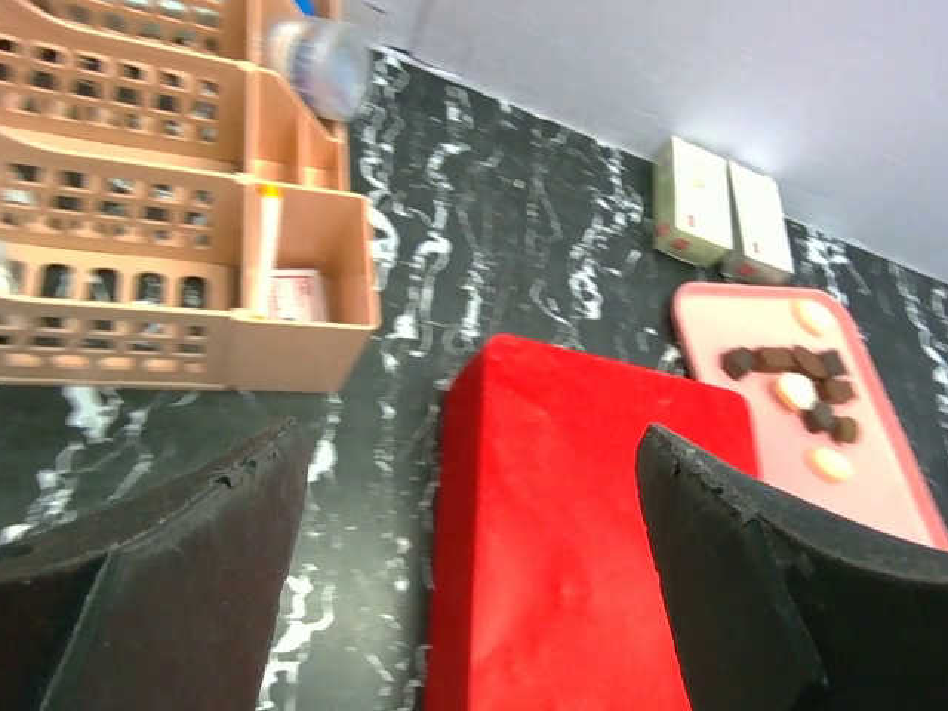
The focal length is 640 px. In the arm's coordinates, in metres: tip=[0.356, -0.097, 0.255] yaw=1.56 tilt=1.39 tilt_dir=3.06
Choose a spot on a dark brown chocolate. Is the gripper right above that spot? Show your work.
Dark brown chocolate: pixel (738, 359)
Where the gripper would land: (301, 589)
Error right in the picture ≈ 0.325 m
Error up in the picture ≈ 0.200 m
Picture right, in the arm's axes = (cos(yaw), sin(yaw)) = (cos(1.56), sin(1.56)) = (0.011, 1.000)
Picture up, in the arm's axes = (-sin(yaw), cos(yaw)) = (-1.000, 0.011)
Move = error right × picture right + error up × picture up = 0.325 × (0.011, 1.000) + 0.200 × (-1.000, 0.011) = (-0.196, 0.327) m
Target = tip + move = (0.356, -0.097) + (-0.196, 0.327) = (0.160, 0.230) m
Distance to move = √((-0.196)² + 0.327²) = 0.381 m
Lined up (within 0.02 m)? 0.381 ≥ 0.02, so no
